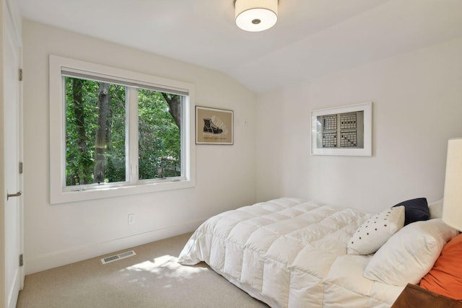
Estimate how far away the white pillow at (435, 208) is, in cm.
193.9
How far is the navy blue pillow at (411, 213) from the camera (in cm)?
184.4
